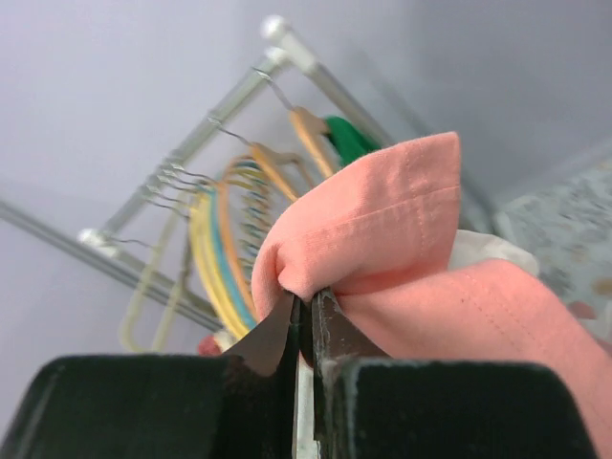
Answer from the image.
### Locate a salmon t-shirt and estimate the distance from the camera (meters). Answer in JSON.
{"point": [382, 229], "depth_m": 0.125}

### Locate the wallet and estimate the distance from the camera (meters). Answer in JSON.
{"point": null, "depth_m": null}

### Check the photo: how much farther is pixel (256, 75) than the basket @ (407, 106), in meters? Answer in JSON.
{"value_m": null}

### If you measured straight from pixel (378, 328) to pixel (557, 64) with a ruler, what would you get, in meters? Answer in JSON.
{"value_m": 0.663}

### Determine whether pixel (286, 62) is positioned at a distance of less than 0.9 meters from the camera. Answer in JSON.
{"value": true}

